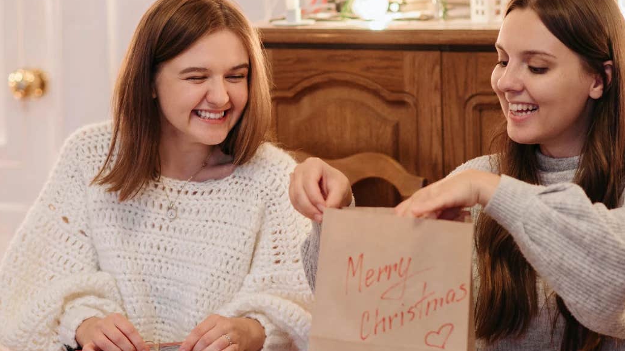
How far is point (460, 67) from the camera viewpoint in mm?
2303

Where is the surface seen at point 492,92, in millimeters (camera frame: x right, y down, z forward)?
(410, -189, 2284)

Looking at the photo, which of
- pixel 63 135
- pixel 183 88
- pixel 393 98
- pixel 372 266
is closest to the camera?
pixel 372 266

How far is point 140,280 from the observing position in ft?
6.15

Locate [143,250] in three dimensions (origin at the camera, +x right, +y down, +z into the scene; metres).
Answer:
(-0.32, 0.14, 1.89)

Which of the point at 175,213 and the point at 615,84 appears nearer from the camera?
the point at 615,84

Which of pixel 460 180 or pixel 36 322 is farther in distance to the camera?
pixel 36 322

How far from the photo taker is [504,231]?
1633 mm

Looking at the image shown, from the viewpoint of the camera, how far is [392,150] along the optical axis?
7.92 feet

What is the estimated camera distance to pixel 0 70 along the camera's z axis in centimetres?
329

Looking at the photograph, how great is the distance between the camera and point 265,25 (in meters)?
2.58

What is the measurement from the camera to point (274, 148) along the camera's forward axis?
1.98 metres

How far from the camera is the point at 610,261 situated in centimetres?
125

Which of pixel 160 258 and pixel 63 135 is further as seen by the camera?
pixel 63 135

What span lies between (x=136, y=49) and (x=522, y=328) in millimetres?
867

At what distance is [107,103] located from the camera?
10.5 ft

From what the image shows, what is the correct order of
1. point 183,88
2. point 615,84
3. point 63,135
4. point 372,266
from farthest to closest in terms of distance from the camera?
point 63,135
point 183,88
point 615,84
point 372,266

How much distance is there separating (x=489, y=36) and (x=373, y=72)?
0.98 feet

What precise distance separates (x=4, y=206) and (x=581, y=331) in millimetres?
2247

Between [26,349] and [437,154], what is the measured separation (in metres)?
1.05

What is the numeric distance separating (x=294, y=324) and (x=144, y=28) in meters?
0.61

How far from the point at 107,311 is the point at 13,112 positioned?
168cm

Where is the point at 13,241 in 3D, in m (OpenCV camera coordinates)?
(-0.57, 0.13, 1.90)
